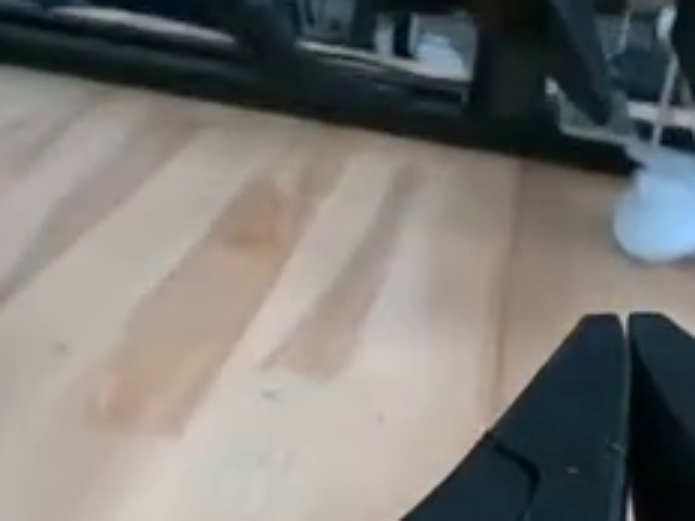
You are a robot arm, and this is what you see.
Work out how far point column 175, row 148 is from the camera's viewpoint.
22.2 inches

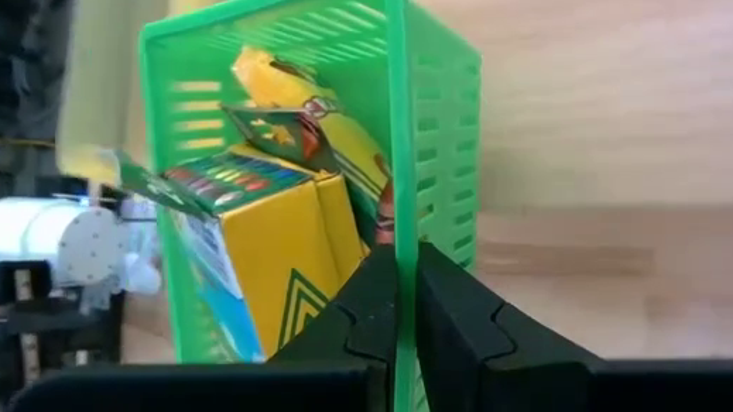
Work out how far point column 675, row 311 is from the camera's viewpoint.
9.5 inches

